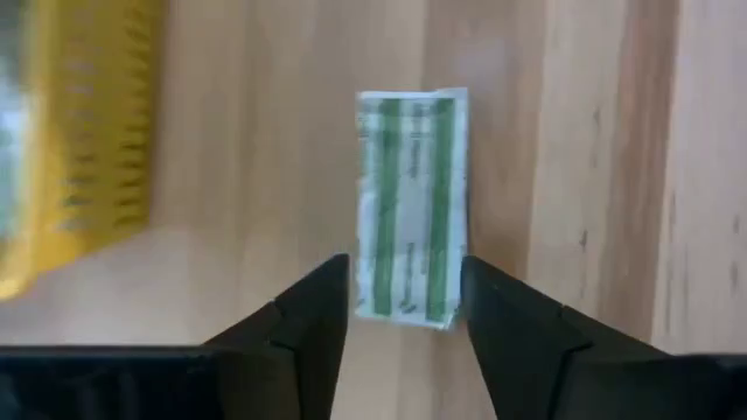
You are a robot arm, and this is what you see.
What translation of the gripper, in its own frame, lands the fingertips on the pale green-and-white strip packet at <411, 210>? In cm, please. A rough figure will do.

Right: 0 centimetres / up: 1 centimetre / forward: 4 centimetres.

